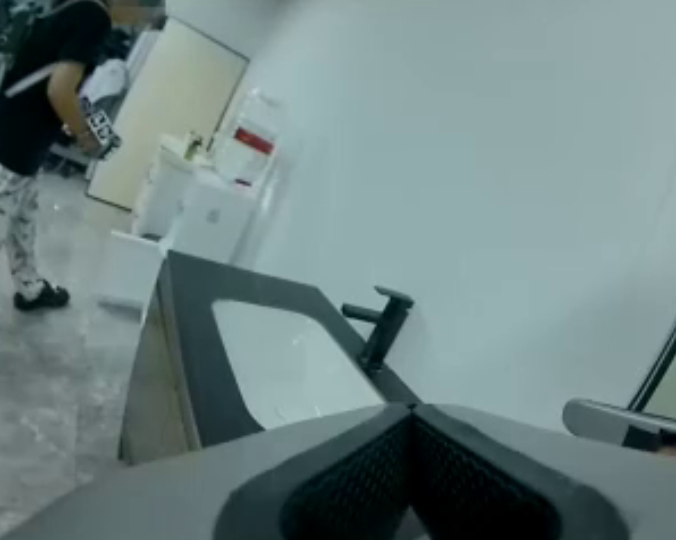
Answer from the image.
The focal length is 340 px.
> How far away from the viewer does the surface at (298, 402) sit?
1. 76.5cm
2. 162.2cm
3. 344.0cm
1
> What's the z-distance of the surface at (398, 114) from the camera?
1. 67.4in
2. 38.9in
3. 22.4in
2
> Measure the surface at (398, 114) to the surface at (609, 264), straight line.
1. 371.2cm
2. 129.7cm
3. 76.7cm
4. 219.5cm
3
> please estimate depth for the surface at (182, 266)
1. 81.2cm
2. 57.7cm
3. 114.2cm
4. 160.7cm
1
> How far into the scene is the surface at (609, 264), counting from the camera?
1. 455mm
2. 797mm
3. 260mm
1
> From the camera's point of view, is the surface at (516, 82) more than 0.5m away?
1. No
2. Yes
2
